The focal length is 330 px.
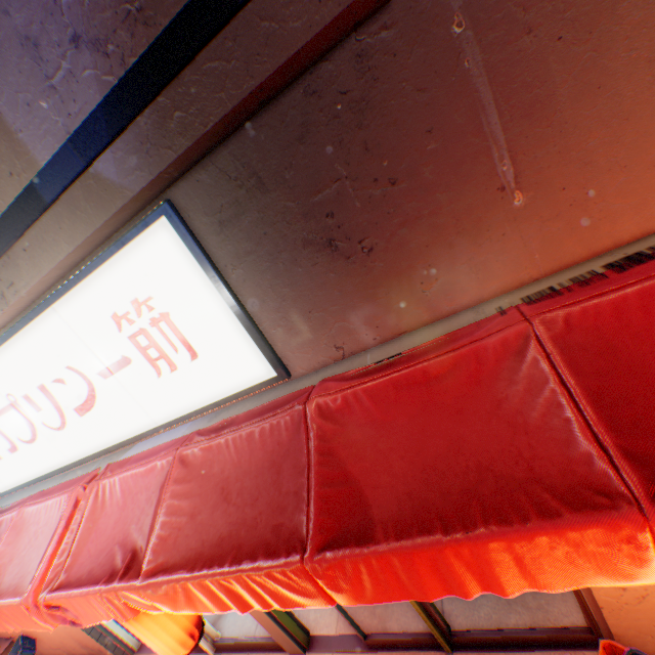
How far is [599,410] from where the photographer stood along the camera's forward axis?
49.6 inches

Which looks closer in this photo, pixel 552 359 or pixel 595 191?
pixel 552 359

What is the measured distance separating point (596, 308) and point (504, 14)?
1.41 meters

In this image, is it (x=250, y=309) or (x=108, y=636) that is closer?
(x=250, y=309)

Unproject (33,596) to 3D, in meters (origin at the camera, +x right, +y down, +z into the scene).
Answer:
(-2.36, 2.15, 2.62)

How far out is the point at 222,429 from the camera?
8.39 ft

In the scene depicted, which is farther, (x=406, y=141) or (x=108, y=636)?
(x=108, y=636)

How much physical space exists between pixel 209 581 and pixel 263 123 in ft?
8.55

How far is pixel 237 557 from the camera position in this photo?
1.80 metres

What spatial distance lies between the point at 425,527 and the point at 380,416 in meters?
0.60

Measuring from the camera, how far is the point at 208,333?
2.57 metres

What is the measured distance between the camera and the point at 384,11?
158 cm

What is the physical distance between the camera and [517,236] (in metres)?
1.88

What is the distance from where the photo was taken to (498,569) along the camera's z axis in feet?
4.15

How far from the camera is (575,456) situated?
1243mm

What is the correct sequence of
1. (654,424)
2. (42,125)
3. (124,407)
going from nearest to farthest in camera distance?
1. (654,424)
2. (42,125)
3. (124,407)

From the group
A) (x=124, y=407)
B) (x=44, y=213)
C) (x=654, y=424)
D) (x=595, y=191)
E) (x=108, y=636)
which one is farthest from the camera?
(x=108, y=636)

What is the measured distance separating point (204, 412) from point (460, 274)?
2425mm

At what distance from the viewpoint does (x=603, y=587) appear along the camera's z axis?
257 centimetres

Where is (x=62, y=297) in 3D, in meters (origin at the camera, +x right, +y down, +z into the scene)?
(-2.20, -0.25, 2.72)

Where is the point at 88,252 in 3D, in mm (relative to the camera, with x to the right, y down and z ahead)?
(-1784, -562, 2445)

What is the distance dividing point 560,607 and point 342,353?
3.84 metres

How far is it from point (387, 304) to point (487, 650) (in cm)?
409
